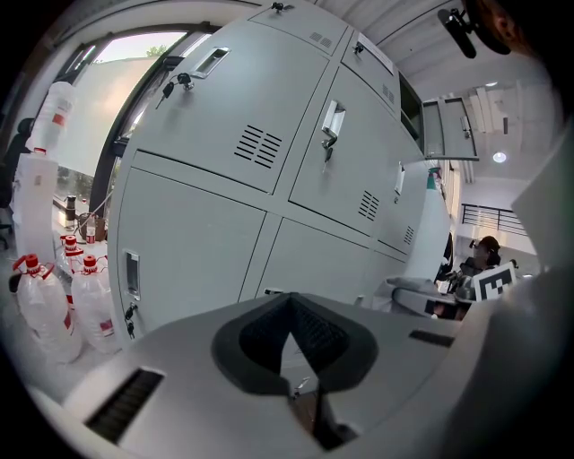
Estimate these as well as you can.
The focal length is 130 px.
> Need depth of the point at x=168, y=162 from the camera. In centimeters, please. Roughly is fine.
16 centimetres
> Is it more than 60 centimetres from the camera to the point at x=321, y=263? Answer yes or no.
no
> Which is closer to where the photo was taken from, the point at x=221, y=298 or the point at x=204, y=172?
the point at x=204, y=172
